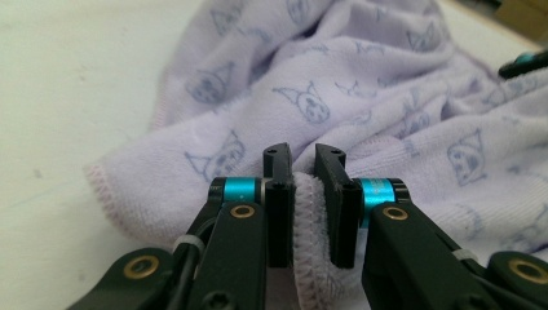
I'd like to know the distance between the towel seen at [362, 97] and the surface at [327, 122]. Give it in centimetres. Estimated: 3.8 cm.
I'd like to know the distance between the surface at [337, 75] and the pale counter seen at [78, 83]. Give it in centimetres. Estimated: 15.7 cm.
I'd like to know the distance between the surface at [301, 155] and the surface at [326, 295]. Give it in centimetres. Estimated: 5.7 cm.
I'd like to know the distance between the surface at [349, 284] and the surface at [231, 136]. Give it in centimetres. Estimated: 7.6 cm.
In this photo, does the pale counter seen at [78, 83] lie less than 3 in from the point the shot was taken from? No.
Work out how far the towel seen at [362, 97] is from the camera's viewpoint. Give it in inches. Roughly 6.4 in from the viewpoint.
